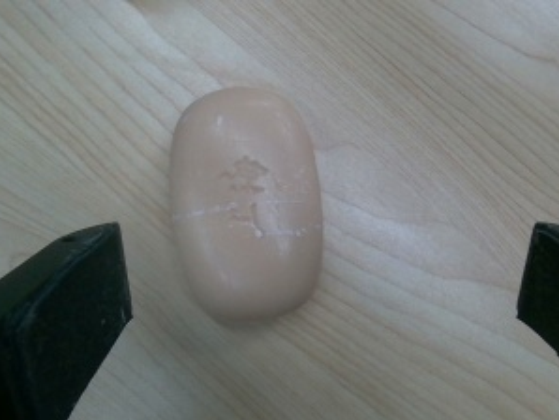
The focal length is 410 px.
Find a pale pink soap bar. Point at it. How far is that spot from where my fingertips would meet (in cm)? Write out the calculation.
Where the fingertips would meet: at (333, 248), depth ≈ 11.2 cm
Pale pink soap bar: at (244, 203), depth ≈ 14.7 cm
Ahead = object depth − fingertip depth = 14.7 − 11.2 = 3.5 cm
Right of the fingertips ≈ -2.9 cm
Down from the fingertips ≈ -1.4 cm
Total distance = √(ahead² + right² + down²) = √(3.5² + (-2.9)² + (-1.4)²) = 4.8 cm
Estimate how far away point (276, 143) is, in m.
0.15
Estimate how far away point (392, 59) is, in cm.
18.2
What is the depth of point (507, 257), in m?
0.18
